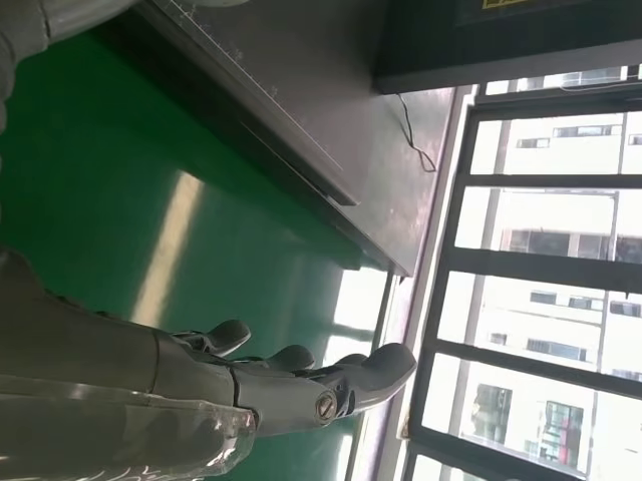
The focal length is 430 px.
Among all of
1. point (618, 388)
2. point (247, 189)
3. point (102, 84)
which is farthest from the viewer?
point (618, 388)

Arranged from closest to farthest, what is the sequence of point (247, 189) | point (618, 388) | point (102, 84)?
point (102, 84) < point (247, 189) < point (618, 388)

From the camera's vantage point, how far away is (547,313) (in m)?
2.901

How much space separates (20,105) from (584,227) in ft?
10.455

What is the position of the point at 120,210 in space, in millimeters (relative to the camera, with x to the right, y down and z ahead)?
(-181, -27, 378)

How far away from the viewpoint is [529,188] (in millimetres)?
3085

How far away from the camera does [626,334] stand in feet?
8.884

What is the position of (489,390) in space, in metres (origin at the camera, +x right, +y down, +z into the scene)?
(1.113, 1.002, 2.924)

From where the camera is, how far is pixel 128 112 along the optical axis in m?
0.374

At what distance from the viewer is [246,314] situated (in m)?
0.535

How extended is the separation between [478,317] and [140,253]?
298.7 centimetres

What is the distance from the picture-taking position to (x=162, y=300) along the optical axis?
1.398 feet

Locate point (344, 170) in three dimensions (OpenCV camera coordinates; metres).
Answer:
(0.027, -0.083, 0.522)

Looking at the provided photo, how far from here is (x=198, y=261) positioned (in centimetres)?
46.0

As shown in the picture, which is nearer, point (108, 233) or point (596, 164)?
point (108, 233)

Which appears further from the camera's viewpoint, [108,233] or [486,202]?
[486,202]

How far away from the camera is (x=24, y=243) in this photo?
31.2 cm

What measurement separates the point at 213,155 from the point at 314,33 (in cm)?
16.3

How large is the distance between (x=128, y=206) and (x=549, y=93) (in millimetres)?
3458

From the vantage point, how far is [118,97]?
14.32 inches

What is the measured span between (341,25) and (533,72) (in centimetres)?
21.0

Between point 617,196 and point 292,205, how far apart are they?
9.692 feet
